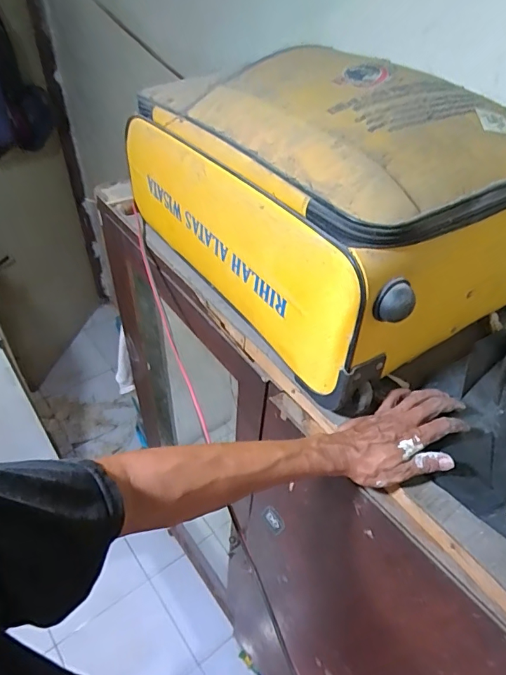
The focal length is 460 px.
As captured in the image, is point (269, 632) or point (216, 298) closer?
point (216, 298)

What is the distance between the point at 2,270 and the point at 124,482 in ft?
6.33

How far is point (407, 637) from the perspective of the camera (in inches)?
23.29

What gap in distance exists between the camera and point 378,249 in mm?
423

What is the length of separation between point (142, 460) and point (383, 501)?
281 mm

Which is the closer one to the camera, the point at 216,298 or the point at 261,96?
the point at 261,96

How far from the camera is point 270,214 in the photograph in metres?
0.51

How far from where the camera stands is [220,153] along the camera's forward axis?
56.3 cm

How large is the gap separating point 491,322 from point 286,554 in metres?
0.52

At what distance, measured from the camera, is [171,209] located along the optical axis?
69.5cm

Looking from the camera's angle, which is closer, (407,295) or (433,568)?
(407,295)

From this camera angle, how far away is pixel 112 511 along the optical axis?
1.143ft

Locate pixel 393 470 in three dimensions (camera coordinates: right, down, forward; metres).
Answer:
(0.152, 0.144, 0.483)

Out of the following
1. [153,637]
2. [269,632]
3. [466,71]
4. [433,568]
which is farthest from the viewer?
[153,637]

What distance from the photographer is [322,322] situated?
1.618ft

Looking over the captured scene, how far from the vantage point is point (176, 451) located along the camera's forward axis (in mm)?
431

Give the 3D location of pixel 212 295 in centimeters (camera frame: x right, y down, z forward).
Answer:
(-6.0, -6.3, 69.5)

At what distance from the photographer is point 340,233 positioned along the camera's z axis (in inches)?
16.80

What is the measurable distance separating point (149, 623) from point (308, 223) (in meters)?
1.81

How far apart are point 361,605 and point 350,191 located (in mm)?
596

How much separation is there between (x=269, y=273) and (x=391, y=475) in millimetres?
263

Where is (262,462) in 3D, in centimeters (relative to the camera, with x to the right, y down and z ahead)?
(1.0, 12.6, 45.7)

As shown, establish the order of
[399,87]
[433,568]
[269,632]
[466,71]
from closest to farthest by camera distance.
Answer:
[433,568] < [399,87] < [466,71] < [269,632]
